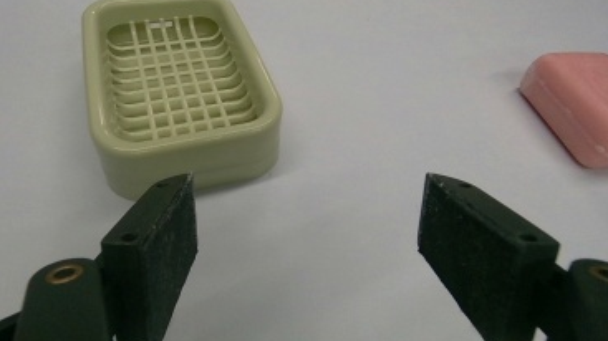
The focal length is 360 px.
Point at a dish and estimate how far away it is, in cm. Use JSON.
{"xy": [179, 85], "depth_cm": 19.1}
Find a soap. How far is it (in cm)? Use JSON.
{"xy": [579, 103], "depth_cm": 20.4}
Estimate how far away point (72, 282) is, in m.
0.063
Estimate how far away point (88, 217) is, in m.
0.160
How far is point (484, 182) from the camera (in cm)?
19.3
